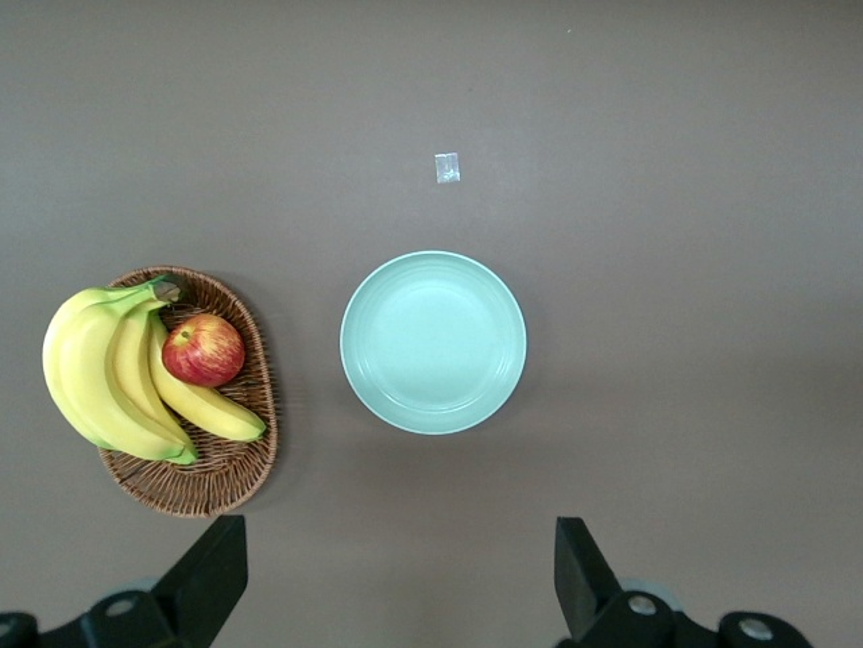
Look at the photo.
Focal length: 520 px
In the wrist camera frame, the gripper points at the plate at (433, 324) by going up.
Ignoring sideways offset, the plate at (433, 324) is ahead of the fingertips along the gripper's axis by 41.2 cm.
